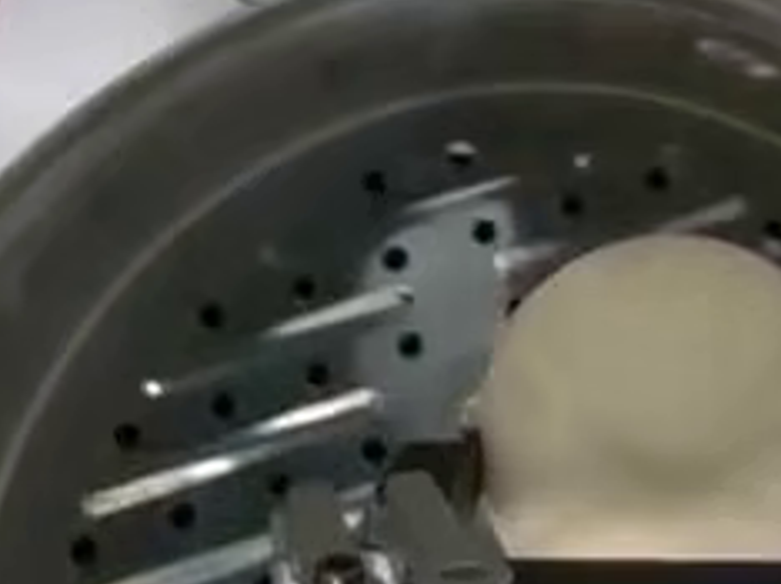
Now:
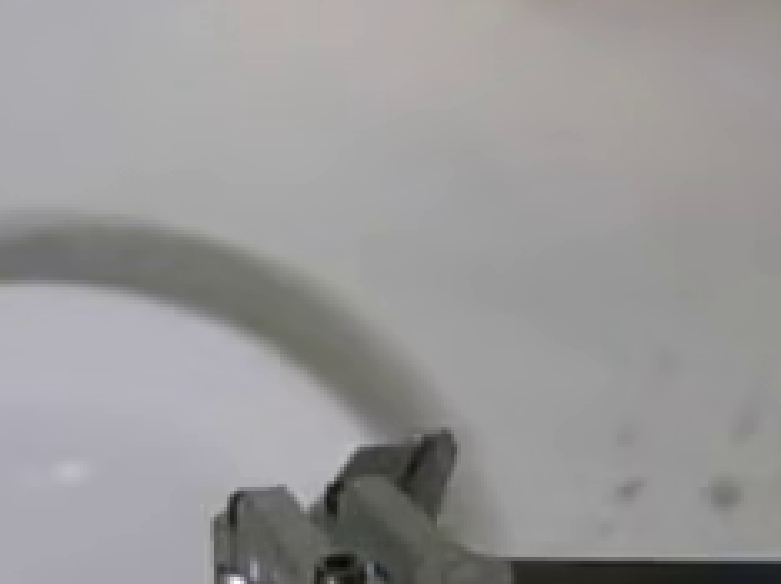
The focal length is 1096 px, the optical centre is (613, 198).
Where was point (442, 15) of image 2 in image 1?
out of view
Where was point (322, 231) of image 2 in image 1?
out of view
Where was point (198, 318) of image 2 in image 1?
out of view
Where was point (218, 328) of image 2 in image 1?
out of view
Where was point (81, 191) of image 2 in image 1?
out of view
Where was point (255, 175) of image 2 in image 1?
out of view
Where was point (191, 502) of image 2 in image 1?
out of view
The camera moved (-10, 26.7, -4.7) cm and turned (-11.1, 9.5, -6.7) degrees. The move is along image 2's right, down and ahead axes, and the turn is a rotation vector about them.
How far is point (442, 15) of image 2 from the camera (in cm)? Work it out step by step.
Match in image 1: out of view, so can't triangulate
Estimated depth ≈ 45.2 cm
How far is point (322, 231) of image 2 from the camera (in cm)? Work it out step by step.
Match in image 1: out of view, so can't triangulate
Estimated depth ≈ 43.8 cm
